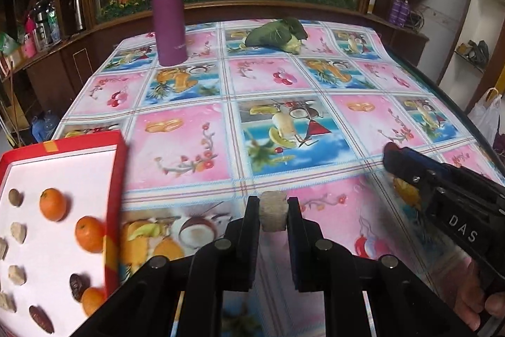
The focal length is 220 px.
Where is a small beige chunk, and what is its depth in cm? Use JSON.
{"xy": [273, 213], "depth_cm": 10.8}
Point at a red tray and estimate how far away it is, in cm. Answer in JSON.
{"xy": [116, 190], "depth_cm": 16.5}
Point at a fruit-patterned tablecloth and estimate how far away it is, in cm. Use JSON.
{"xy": [363, 127], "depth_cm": 28.6}
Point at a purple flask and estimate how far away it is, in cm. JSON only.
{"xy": [168, 11], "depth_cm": 29.8}
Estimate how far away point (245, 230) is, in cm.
8.4
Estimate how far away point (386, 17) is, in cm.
122.5
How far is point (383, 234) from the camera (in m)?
0.177
